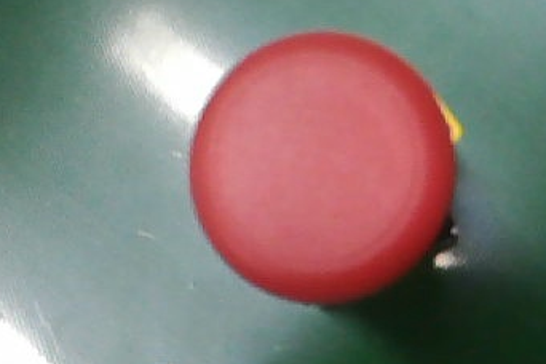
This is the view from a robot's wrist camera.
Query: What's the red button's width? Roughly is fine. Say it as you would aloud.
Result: Three centimetres
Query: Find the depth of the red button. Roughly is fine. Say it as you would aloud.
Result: Ten centimetres
